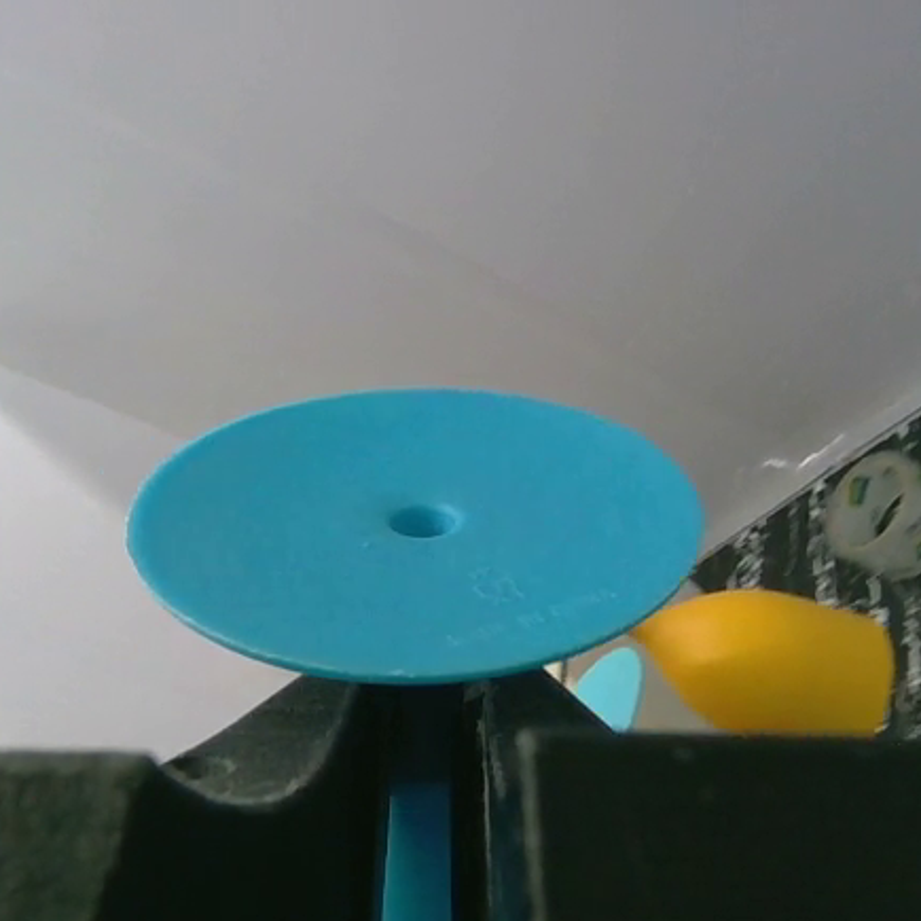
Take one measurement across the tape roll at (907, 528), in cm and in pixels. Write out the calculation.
Actual size: about 8.9 cm
Opposite edges: (870, 568), (916, 463)
Apparent size = sqrt((916 - 870)^2 + (568 - 463)^2) = 115 px
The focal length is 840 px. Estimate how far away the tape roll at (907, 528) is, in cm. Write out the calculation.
Depth = focal length * actual size / apparent size = 840 * 8.9 / 115 = 65.0 cm
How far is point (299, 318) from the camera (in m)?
0.836
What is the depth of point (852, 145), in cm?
58.8
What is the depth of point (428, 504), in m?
0.114
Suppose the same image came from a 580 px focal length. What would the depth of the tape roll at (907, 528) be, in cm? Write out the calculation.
Depth = focal length * actual size / apparent size = 580 * 8.9 / 115 = 44.9 cm
